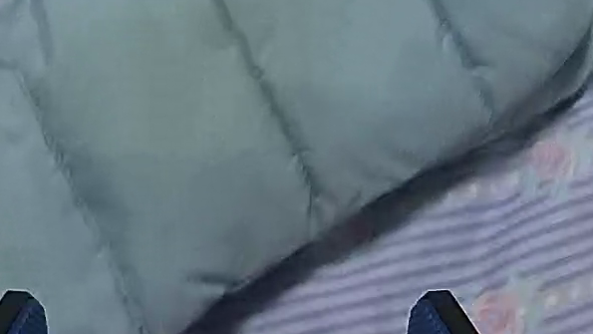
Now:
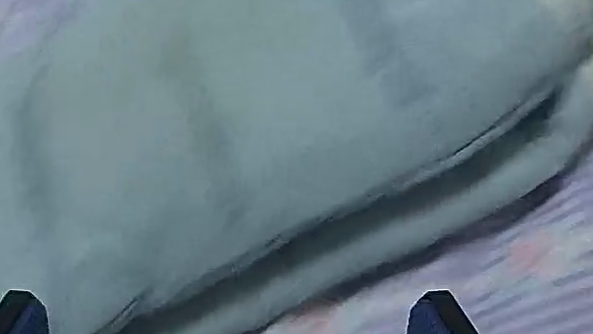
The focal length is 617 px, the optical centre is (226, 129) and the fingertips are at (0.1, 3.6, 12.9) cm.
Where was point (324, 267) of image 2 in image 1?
[358, 184]
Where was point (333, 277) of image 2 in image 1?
[367, 194]
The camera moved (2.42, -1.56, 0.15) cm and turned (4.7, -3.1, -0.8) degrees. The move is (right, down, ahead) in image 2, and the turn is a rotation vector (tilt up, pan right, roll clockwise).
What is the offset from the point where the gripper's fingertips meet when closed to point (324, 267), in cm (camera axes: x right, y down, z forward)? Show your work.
In image 1: (358, 184)
Lens distortion: small
Corrected for the turn = (358, 184) rotated by (-4.7, 3.1, 0.8) degrees = (394, 239)
Disparity in x = 394 - 324 = 70 px
Pixels from centre = 394 - 226 = 168 px
Depth = (focal length × move right - pixels from centre × move ahead) / disparity = (617 × 2.42 - 168 × 0.15) / 70 = (1493.14 - 25.2) / 70 = 1467.94 / 70 = 21.0 cm
Right of the camera = (x - centre x) × depth / focal length = (324 - 226) × 21.0 / 617 = 3.3 cm
Down from the camera = (y - centre y) × depth / focal length = (267 - 129) × 21.0 / 617 = 4.7 cm
From the fingertips = (right, down, depth) - fingertips = (3.3, 4.7, 21.0) - (0.1, 3.6, 12.9) = (3.2, 1.1, 8.1) cm
Between the fingers? no
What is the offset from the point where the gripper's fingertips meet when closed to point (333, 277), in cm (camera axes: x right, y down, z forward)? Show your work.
In image 1: (367, 194)
Lens distortion: small
Corrected for the turn = (367, 194) rotated by (-4.7, 3.1, 0.8) degrees = (403, 249)
Disparity in x = 403 - 333 = 70 px
Pixels from centre = 403 - 226 = 177 px
Depth = (focal length × move right - pixels from centre × move ahead) / disparity = (617 × 2.42 - 177 × 0.15) / 70 = (1493.14 - 26.55) / 70 = 1466.59 / 70 = 21.0 cm
Right of the camera ≈ 3.8 cm
Down from the camera ≈ 5.2 cm
From the fingertips = (right, down, depth) - fingertips = (3.8, 5.2, 21.0) - (0.1, 3.6, 12.9) = (3.7, 1.6, 8.1) cm
Between the fingers? no
